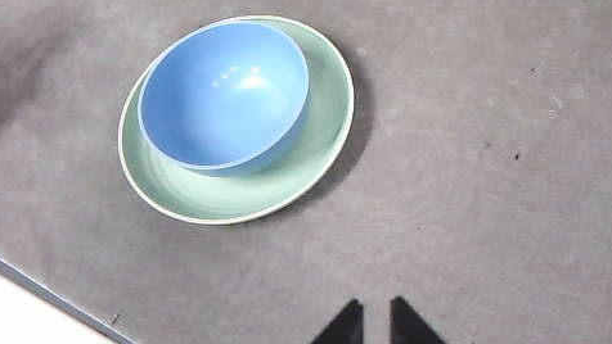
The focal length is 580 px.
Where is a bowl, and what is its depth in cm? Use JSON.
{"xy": [224, 95], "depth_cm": 49.2}
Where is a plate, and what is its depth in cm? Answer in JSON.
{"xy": [327, 118], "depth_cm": 47.4}
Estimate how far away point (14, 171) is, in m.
0.513
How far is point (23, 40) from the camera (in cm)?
58.0
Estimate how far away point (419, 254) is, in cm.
42.5
